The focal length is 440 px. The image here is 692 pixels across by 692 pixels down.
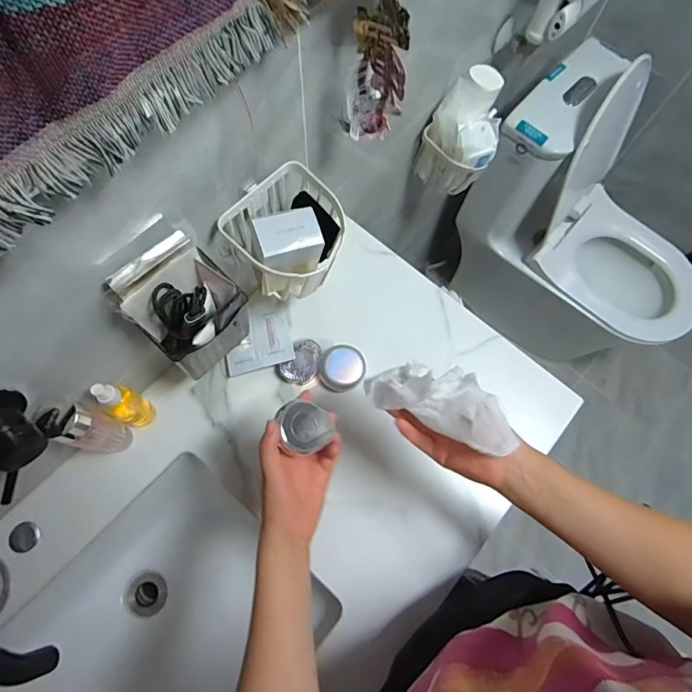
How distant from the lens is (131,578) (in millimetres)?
613

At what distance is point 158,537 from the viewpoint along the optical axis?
2.064ft

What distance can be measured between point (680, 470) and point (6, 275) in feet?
5.52

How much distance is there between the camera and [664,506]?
52.79 inches

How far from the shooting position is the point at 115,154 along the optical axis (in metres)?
0.29

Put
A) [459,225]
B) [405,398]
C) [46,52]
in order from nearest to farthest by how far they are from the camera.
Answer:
[46,52] < [405,398] < [459,225]

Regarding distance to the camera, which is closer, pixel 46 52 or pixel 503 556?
pixel 46 52

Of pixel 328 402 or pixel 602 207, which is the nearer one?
pixel 328 402

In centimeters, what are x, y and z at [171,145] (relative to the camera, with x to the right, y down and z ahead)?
(-14.8, -17.0, 37.2)

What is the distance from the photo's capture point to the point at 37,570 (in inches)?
19.62

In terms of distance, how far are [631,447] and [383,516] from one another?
1.17m

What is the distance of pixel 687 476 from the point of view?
1329 mm

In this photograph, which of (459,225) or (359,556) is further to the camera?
(459,225)

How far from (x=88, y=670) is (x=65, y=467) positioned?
24.7cm

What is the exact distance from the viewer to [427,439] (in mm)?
452

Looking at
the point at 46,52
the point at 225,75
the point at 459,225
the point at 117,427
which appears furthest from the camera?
the point at 459,225

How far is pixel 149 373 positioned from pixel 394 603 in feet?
1.39

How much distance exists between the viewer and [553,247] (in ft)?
3.80

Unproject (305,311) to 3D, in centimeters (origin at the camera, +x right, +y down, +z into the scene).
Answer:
(-6.3, -5.3, 68.1)

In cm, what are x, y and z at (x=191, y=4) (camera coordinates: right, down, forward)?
(-9.8, -21.7, 27.7)

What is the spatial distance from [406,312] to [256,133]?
34.3 centimetres

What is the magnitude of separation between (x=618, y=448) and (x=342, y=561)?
118.6cm

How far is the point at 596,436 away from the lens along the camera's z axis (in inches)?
54.32
